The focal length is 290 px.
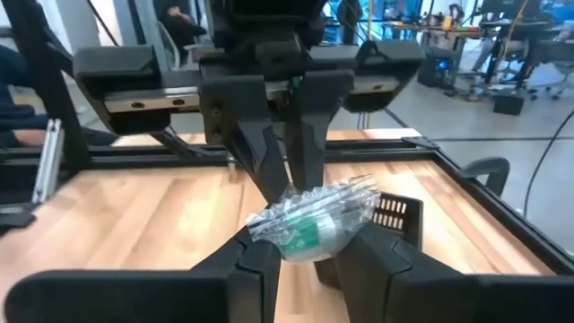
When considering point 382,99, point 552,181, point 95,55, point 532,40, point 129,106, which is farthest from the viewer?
point 532,40

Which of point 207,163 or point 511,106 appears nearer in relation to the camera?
point 207,163

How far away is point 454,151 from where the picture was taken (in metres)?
2.59

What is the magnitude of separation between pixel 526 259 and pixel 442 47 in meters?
4.70

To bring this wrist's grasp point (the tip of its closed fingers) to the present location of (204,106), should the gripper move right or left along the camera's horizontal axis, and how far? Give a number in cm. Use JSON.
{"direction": "left", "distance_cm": 5.0}

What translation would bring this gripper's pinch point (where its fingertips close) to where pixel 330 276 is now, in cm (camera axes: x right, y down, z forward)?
(3.8, 10.4, 20.4)

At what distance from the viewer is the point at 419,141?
25.31 inches

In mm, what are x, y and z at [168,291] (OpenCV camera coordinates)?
(-14, 15, 34)

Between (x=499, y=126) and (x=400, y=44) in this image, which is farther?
(x=499, y=126)

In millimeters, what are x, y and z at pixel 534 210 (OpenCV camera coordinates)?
(1581, 303, 1824)

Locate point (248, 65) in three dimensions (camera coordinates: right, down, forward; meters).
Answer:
(-0.019, -0.050, 0.149)

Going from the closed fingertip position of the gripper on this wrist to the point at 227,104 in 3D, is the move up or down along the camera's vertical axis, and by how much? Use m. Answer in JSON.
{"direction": "up", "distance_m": 0.046}

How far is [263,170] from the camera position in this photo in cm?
13.8

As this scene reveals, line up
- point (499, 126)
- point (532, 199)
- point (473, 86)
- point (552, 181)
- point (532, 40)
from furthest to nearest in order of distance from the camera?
point (473, 86), point (532, 40), point (499, 126), point (552, 181), point (532, 199)

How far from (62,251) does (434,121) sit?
3514 millimetres

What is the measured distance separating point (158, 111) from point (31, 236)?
39.9cm

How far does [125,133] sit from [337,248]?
0.459 ft

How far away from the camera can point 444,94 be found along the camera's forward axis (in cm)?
420.2

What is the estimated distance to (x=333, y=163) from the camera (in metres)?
0.59

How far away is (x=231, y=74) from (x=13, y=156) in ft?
2.32

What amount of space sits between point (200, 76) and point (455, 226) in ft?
1.37

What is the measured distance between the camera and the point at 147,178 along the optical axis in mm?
549

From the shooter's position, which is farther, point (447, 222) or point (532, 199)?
point (532, 199)

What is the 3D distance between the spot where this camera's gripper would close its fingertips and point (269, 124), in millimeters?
55

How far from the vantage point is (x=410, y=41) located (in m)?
0.17

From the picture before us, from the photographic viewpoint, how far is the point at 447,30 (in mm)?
4019

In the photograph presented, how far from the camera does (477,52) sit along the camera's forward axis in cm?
391.2
